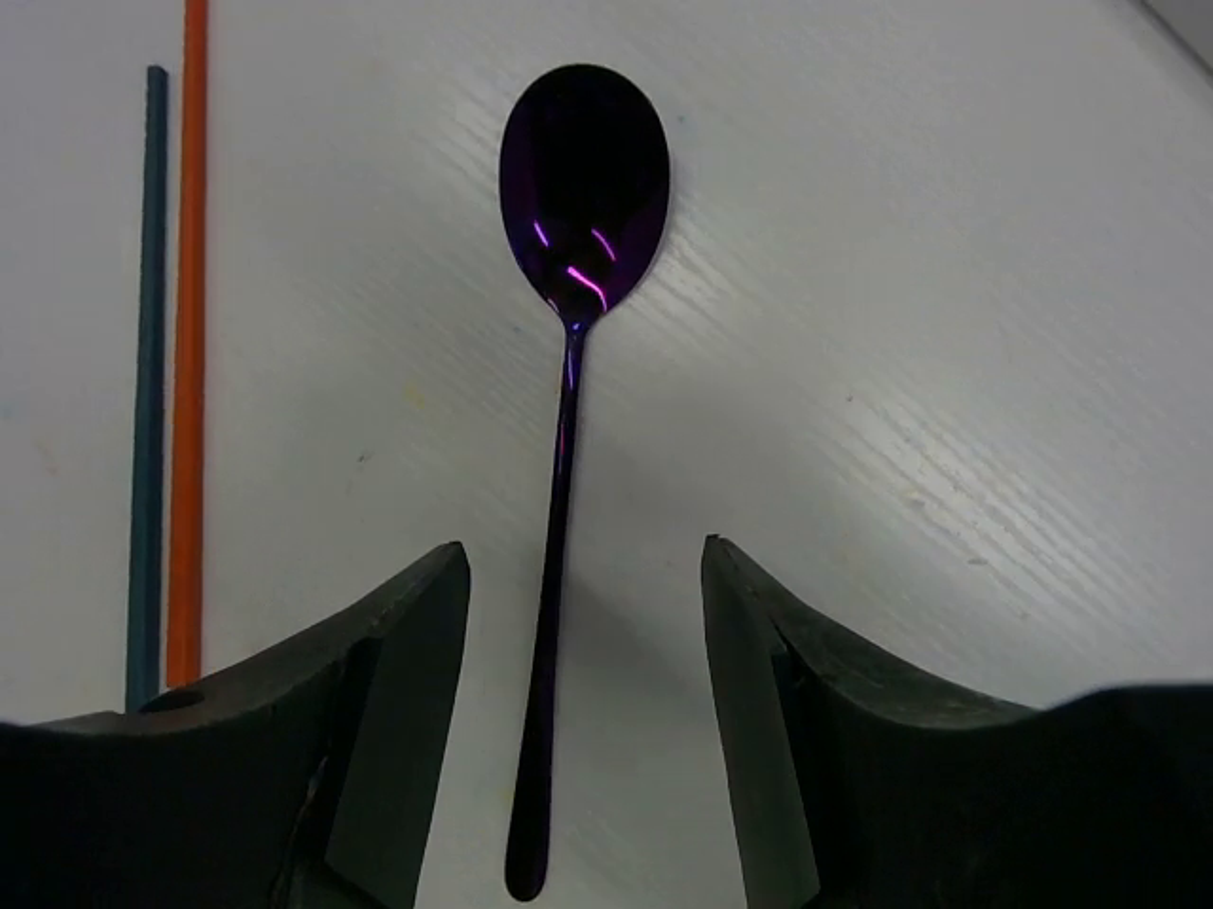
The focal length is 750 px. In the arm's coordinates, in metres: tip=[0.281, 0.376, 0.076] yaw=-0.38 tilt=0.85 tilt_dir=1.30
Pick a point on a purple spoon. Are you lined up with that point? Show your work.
Purple spoon: pixel (582, 146)
Spot straight below the gripper: (613, 528)
Offset right in the image: about -0.002 m
Offset up in the image: about 0.090 m
Image right, in the arm's axes = (cos(yaw), sin(yaw)) = (cos(-0.38), sin(-0.38)) = (0.929, -0.371)
Image up, in the arm's axes = (-sin(yaw), cos(yaw)) = (0.371, 0.929)
Move = offset right * image right + offset up * image up = -0.002 * (0.929, -0.371) + 0.090 * (0.371, 0.929) = (0.032, 0.084) m
Goal = tip + move = (0.281, 0.376) + (0.032, 0.084) = (0.313, 0.460) m
Distance to move = sqrt(0.032^2 + 0.084^2) = 0.090 m
Lined up (within 0.02 m)? 0.090 >= 0.02, so no
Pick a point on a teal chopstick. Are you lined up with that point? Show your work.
Teal chopstick: pixel (148, 374)
Spot straight below the gripper: (613, 528)
Offset right in the image: about -0.126 m
Offset up in the image: about 0.042 m
Image right, in the arm's axes = (cos(yaw), sin(yaw)) = (cos(-0.38), sin(-0.38)) = (0.929, -0.371)
Image up, in the arm's axes = (-sin(yaw), cos(yaw)) = (0.371, 0.929)
Move = offset right * image right + offset up * image up = -0.126 * (0.929, -0.371) + 0.042 * (0.371, 0.929) = (-0.101, 0.086) m
Goal = tip + move = (0.281, 0.376) + (-0.101, 0.086) = (0.180, 0.462) m
Distance to move = sqrt((-0.101)^2 + 0.086^2) = 0.133 m
Lined up (within 0.02 m)? 0.133 >= 0.02, so no
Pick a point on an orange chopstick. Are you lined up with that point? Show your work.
Orange chopstick: pixel (182, 648)
Spot straight below the gripper: (613, 528)
Offset right in the image: about -0.123 m
Offset up in the image: about -0.034 m
Image right, in the arm's axes = (cos(yaw), sin(yaw)) = (cos(-0.38), sin(-0.38)) = (0.929, -0.371)
Image up, in the arm's axes = (-sin(yaw), cos(yaw)) = (0.371, 0.929)
Move = offset right * image right + offset up * image up = -0.123 * (0.929, -0.371) + (-0.034) * (0.371, 0.929) = (-0.127, 0.014) m
Goal = tip + move = (0.281, 0.376) + (-0.127, 0.014) = (0.154, 0.390) m
Distance to move = sqrt((-0.127)^2 + 0.014^2) = 0.128 m
Lined up (within 0.02 m)? 0.128 >= 0.02, so no
